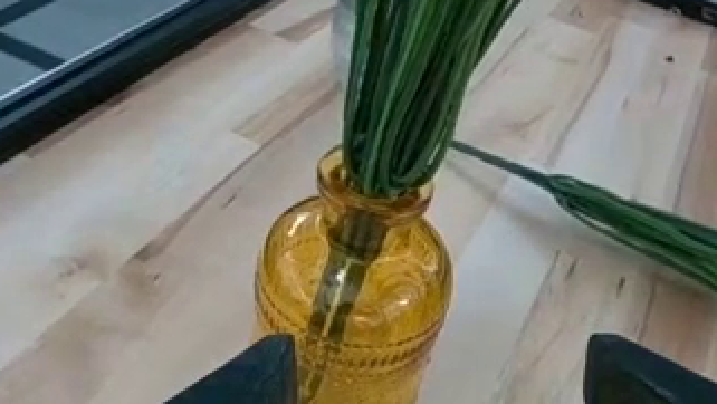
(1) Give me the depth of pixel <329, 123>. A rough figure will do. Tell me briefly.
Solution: The camera is separated from pixel <329, 123> by 447 mm.
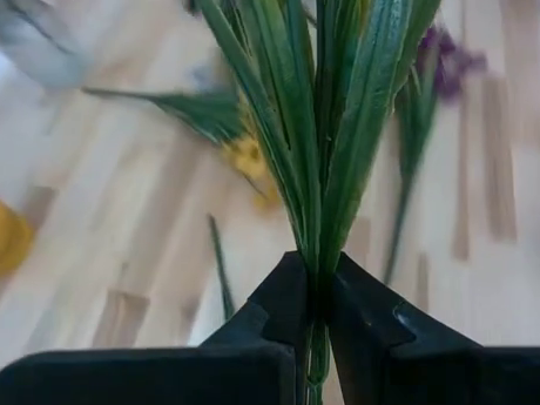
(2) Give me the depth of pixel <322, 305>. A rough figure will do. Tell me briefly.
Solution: The camera is separated from pixel <322, 305> by 96 mm.
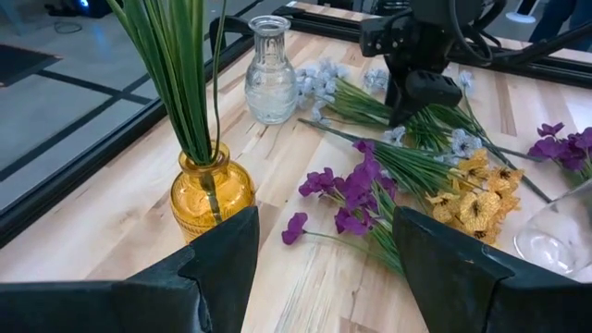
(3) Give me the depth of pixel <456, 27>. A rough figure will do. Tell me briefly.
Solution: The camera is separated from pixel <456, 27> by 272 mm.
